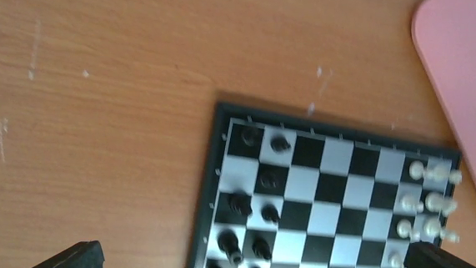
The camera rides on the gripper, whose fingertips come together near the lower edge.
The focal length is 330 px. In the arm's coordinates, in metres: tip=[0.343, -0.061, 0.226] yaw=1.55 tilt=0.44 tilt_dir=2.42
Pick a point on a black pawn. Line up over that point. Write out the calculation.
Black pawn: at (227, 242)
Spot straight below the gripper: (187, 158)
Gap right in the image ≈ 0.032 m
Gap up in the image ≈ -0.074 m
Image right, in the arm's axes = (cos(yaw), sin(yaw)) = (cos(1.55), sin(1.55)) = (0.021, 1.000)
Image up, in the arm's axes = (-sin(yaw), cos(yaw)) = (-1.000, 0.021)
Move = gap right · image right + gap up · image up = 0.032 · (0.021, 1.000) + (-0.074) · (-1.000, 0.021) = (0.075, 0.030) m
Goal = tip + move = (0.343, -0.061) + (0.075, 0.030) = (0.418, -0.031) m
Length of the move = √(0.075² + 0.030²) = 0.081 m
Lined up already (within 0.02 m)? 0.081 ≥ 0.02, so no
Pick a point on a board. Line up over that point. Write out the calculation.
Board: at (337, 184)
Spot straight below the gripper: (187, 158)
Gap right in the image ≈ 0.145 m
Gap up in the image ≈ -0.030 m
Image right, in the arm's axes = (cos(yaw), sin(yaw)) = (cos(1.55), sin(1.55)) = (0.021, 1.000)
Image up, in the arm's axes = (-sin(yaw), cos(yaw)) = (-1.000, 0.021)
Move = gap right · image right + gap up · image up = 0.145 · (0.021, 1.000) + (-0.030) · (-1.000, 0.021) = (0.033, 0.144) m
Goal = tip + move = (0.343, -0.061) + (0.033, 0.144) = (0.376, 0.083) m
Length of the move = √(0.033² + 0.144²) = 0.148 m
Lined up already (within 0.02 m)? 0.148 ≥ 0.02, so no
